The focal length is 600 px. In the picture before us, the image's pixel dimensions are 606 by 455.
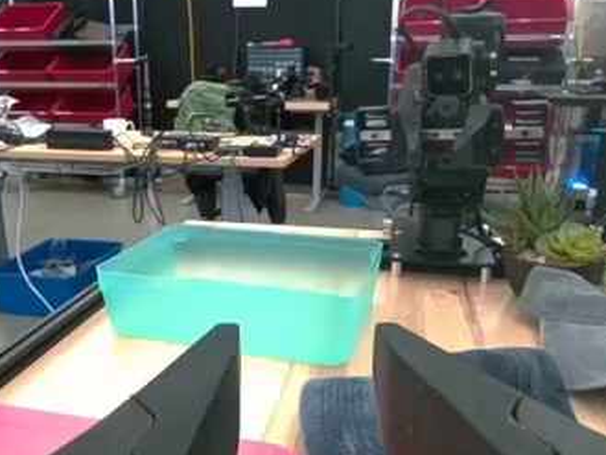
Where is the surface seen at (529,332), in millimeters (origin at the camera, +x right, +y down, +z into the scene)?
(225, 106, 611)

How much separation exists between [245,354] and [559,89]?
3.618 metres

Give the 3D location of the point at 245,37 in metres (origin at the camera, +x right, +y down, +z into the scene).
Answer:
(-0.446, -1.440, 4.577)

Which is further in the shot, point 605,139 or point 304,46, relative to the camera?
point 304,46

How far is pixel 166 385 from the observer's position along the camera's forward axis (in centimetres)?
7.8

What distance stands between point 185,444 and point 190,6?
16.309 feet

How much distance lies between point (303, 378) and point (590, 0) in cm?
442.9

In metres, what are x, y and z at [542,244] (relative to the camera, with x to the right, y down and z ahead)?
(0.259, 0.019, 0.672)

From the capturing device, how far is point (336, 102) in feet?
13.690

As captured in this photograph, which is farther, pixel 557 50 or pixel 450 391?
pixel 557 50

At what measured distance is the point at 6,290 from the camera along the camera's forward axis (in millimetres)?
2690

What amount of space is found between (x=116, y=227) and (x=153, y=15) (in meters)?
2.014

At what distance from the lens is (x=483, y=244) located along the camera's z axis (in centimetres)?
76.9

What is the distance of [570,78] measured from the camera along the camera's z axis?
379.1 centimetres

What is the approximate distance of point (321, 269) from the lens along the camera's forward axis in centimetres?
75.2

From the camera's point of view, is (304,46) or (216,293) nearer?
(216,293)

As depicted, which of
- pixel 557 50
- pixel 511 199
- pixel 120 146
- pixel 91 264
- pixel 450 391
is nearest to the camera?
pixel 450 391

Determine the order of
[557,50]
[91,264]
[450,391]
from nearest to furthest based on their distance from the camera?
[450,391]
[91,264]
[557,50]

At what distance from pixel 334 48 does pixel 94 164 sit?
8.491 feet

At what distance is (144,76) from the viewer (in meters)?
4.652

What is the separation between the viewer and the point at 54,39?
15.064 feet

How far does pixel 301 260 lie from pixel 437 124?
0.822 feet

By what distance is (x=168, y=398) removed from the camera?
0.073m
